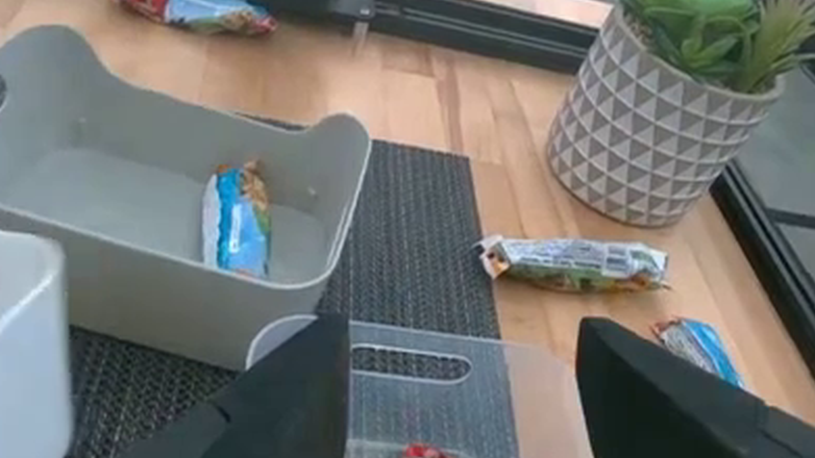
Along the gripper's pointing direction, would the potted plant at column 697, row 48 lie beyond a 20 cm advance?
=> Yes.
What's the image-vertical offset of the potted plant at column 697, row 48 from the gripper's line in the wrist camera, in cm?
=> Up: 2.2 cm.
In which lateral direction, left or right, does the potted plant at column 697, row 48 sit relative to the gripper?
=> Right.
